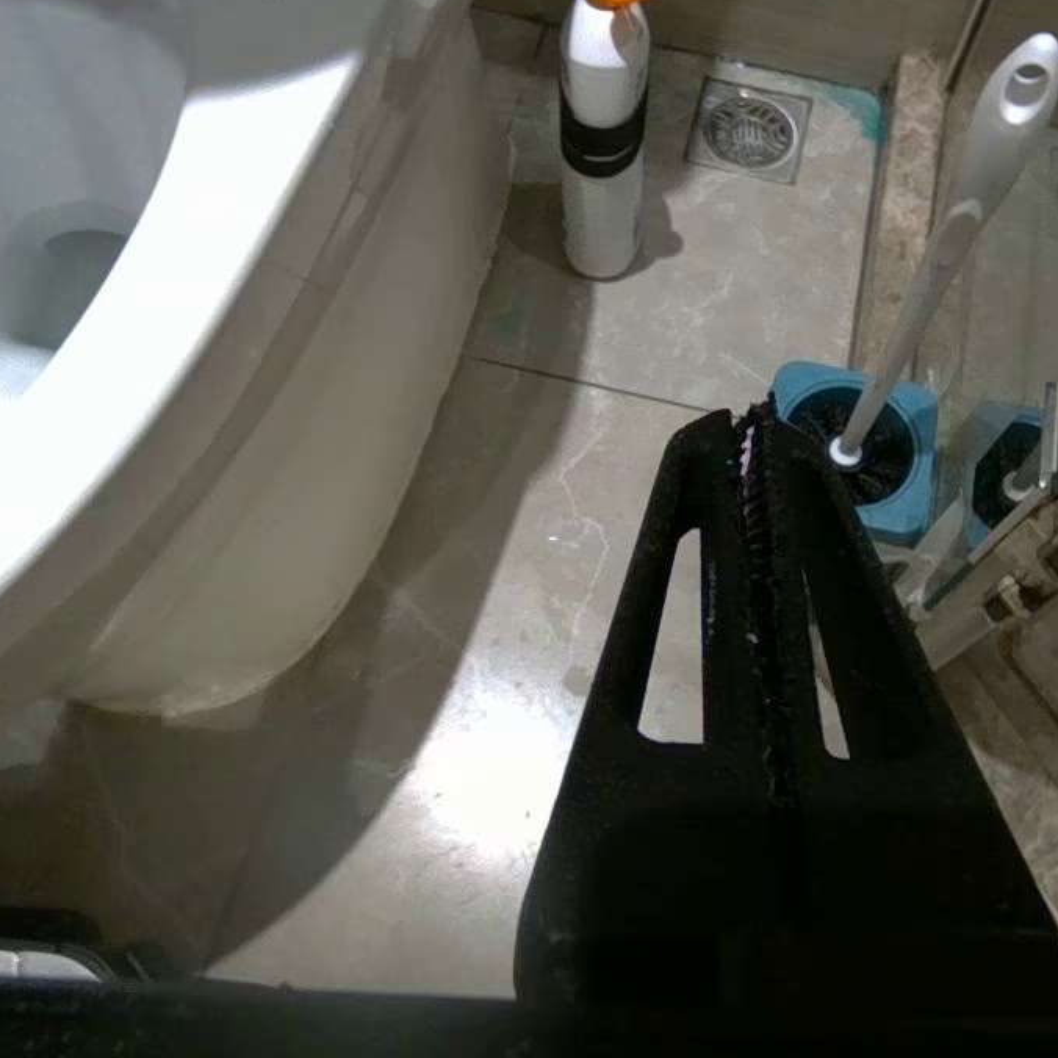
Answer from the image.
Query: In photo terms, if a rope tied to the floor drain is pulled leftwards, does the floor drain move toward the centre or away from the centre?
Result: Toward the centre
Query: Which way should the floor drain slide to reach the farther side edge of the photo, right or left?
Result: Left
